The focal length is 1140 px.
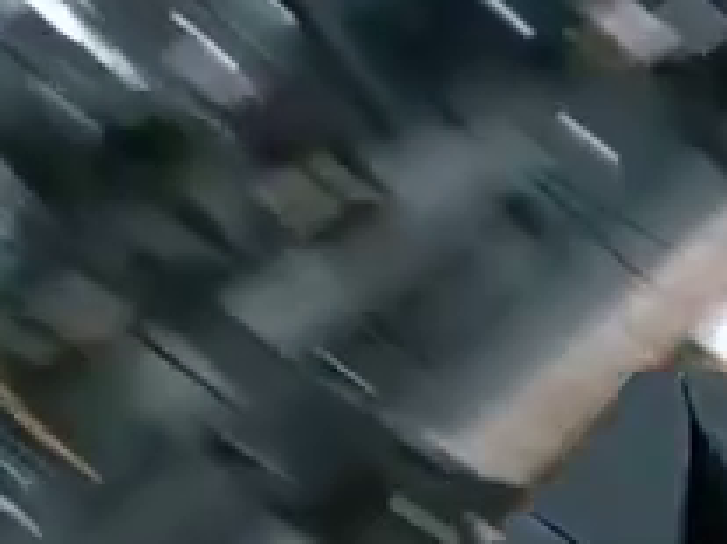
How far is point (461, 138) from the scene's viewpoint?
349.6 centimetres

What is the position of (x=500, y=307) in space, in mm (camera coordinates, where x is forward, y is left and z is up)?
(3551, -439, -109)

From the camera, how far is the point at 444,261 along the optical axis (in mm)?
3519

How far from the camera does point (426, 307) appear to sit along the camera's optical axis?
3529mm

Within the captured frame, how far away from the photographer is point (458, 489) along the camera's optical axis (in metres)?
0.77

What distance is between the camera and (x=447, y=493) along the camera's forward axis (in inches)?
30.13

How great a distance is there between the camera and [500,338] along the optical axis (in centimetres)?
356.3

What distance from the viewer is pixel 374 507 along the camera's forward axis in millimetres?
774

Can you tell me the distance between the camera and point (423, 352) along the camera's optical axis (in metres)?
3.55

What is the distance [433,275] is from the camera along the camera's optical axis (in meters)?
3.52
